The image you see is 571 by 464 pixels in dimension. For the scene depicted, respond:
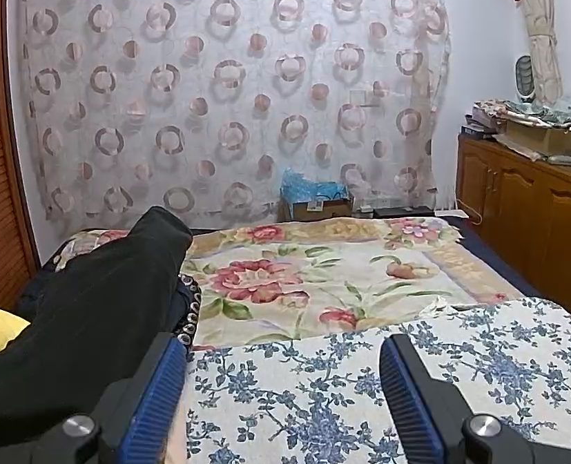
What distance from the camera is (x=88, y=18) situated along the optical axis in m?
1.712

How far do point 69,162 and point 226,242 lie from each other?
3.614 feet

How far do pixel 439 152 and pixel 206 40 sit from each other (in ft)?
4.512

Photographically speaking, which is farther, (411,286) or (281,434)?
(411,286)

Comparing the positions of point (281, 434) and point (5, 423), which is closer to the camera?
point (5, 423)

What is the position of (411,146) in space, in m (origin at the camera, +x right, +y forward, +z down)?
(0.664, 2.150, -0.451)

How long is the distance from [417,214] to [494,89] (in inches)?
35.15

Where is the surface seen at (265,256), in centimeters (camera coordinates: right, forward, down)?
(-6.3, 134.5, 7.7)

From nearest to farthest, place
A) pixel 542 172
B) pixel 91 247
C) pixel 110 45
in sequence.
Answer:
pixel 91 247
pixel 542 172
pixel 110 45

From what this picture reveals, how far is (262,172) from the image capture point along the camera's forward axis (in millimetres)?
2134

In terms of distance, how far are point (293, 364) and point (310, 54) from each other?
6.003ft

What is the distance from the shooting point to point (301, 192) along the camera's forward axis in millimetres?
2079

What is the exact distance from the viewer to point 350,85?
6.673 feet

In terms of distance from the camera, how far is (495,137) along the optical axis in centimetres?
190.1

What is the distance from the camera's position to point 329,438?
1.130 ft

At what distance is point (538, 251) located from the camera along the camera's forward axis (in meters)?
1.625

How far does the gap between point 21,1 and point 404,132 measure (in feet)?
6.947

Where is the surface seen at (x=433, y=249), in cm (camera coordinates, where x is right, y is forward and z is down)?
(49.6, 136.7, 5.9)

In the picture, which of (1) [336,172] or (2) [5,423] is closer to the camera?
(2) [5,423]

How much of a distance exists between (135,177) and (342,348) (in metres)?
1.811

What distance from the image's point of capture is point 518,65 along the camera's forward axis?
2.055 metres

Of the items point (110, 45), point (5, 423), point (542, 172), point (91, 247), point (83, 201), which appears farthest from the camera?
point (83, 201)

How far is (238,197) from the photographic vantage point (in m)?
2.154
